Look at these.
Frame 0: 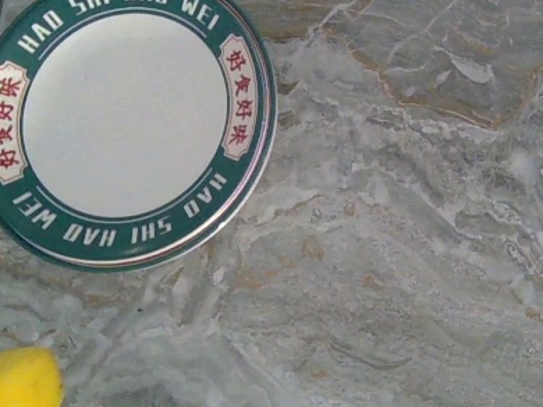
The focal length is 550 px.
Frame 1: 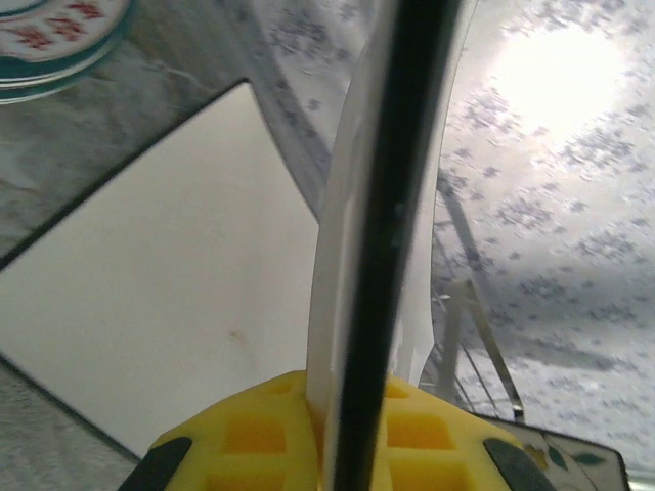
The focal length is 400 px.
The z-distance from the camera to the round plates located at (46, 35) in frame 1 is 15.9 cm.
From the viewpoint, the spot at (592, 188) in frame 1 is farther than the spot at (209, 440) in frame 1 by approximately 28.7 cm.
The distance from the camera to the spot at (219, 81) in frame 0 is 33.8 cm.
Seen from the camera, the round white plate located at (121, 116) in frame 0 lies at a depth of 35.0 cm.
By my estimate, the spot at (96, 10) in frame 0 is 35.5 cm from the camera.
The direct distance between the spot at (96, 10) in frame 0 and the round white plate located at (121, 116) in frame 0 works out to 7.2 cm.
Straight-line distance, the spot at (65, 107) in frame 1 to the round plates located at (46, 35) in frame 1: 4.4 cm.
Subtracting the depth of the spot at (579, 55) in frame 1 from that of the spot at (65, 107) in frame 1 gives -8.5 cm.
